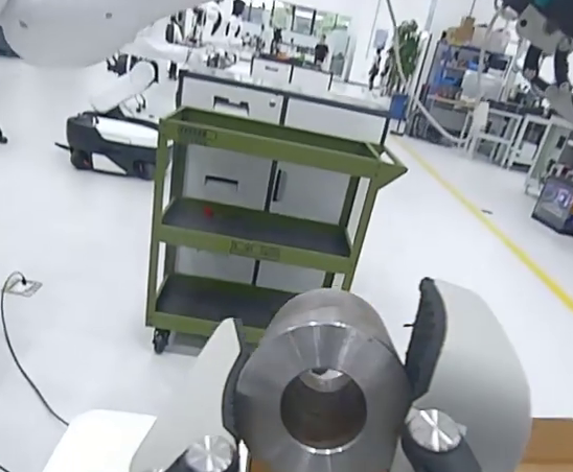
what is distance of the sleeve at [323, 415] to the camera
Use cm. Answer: 10.8 cm
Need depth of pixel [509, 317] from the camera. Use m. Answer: 2.347 m
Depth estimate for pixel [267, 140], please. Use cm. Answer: 146.3 cm
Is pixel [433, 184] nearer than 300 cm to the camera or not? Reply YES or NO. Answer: NO
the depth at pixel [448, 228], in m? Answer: 3.417 m
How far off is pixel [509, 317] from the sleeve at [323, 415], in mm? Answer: 2501 mm
